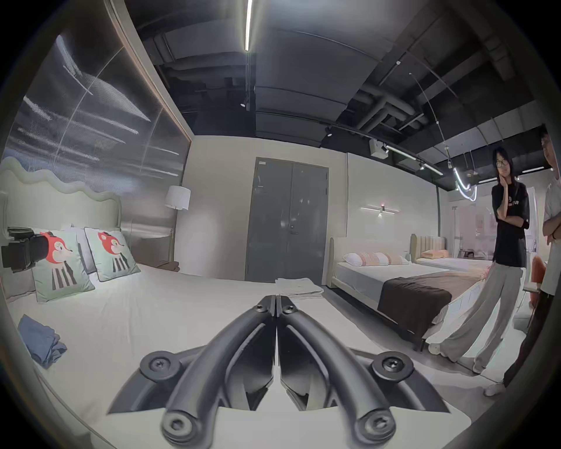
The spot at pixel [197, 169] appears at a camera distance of 2.78 m.
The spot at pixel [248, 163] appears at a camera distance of 2.93 m.
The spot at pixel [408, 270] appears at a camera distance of 1.95 m.
